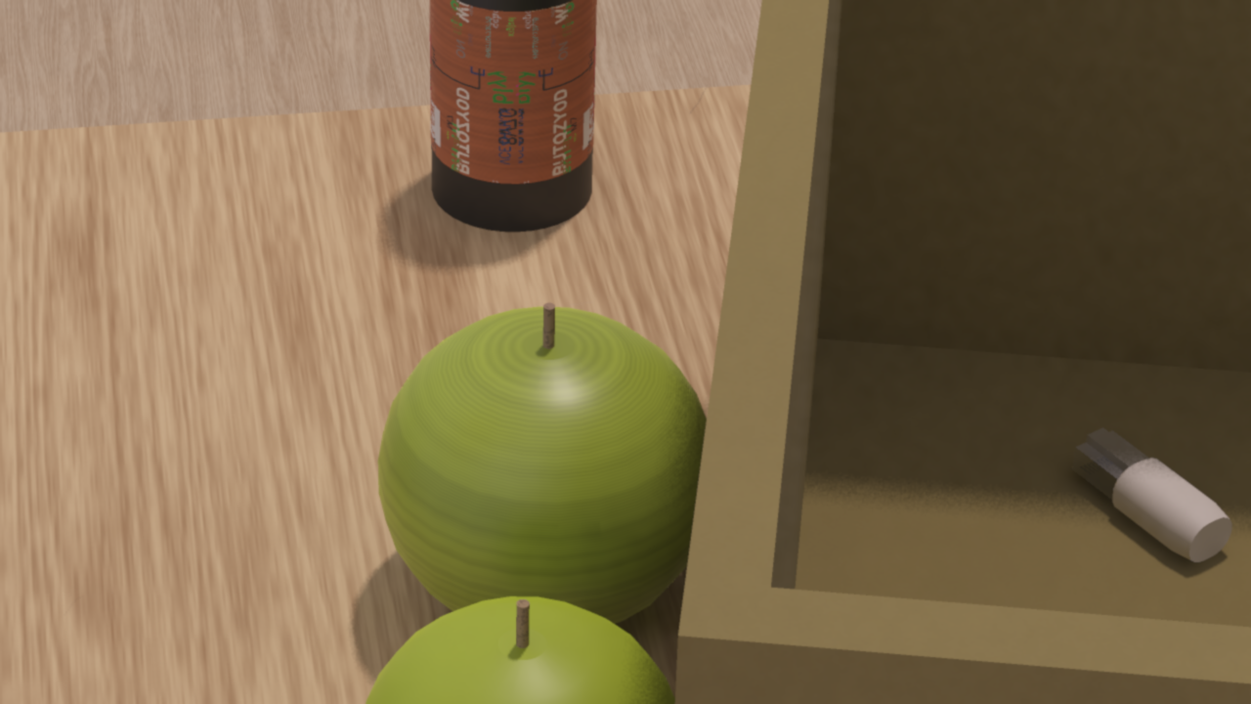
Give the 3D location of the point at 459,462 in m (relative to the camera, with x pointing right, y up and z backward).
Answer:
(-0.035, -0.023, -0.694)

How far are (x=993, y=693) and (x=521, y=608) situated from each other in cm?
24.3

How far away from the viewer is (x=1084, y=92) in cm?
77.4

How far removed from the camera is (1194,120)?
0.776m

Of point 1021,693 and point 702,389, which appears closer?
point 1021,693

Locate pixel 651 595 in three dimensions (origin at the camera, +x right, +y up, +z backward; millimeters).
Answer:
(6, -52, -714)

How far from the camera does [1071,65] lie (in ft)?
2.528

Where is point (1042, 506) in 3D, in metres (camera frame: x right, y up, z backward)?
(0.096, -0.036, -0.770)

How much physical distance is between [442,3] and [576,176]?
0.061 metres

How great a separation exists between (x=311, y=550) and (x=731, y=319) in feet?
1.050

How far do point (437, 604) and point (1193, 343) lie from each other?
0.203 m

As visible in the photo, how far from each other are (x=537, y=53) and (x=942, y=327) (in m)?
0.122

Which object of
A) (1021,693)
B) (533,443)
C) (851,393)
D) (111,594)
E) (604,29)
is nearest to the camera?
(1021,693)

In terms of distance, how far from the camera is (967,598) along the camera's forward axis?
0.743 meters

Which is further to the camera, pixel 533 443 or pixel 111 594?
pixel 111 594

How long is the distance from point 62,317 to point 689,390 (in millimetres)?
189

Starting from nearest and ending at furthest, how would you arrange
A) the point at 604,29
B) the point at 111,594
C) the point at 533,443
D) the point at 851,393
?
the point at 533,443
the point at 111,594
the point at 851,393
the point at 604,29

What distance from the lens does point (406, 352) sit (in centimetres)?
81.8

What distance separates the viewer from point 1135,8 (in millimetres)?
760

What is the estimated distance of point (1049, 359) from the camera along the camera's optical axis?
2.683 ft

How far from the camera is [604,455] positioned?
2.272ft

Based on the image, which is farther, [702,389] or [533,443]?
[702,389]

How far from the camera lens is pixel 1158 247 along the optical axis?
31.38 inches
